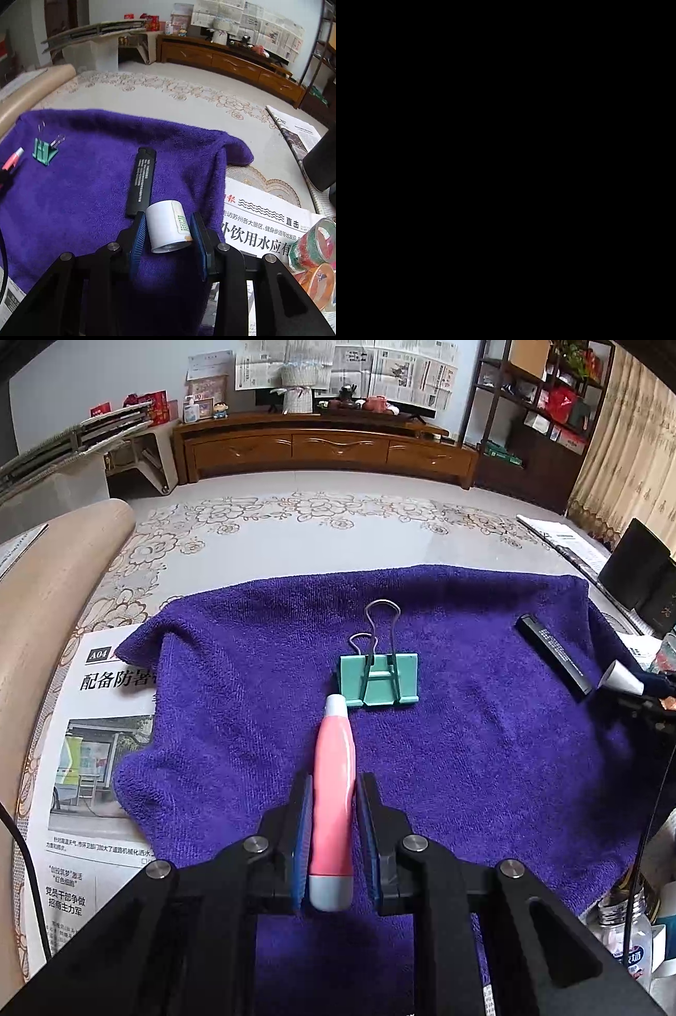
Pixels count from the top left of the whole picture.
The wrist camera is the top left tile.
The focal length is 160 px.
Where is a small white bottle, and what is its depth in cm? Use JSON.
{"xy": [168, 227], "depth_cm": 9.9}
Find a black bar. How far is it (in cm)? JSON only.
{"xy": [142, 185], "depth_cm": 14.5}
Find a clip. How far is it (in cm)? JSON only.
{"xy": [43, 151], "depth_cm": 15.8}
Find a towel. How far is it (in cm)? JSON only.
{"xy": [82, 197], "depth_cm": 14.5}
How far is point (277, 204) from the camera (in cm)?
16.0
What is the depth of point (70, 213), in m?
0.134
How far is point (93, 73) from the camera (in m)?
0.358
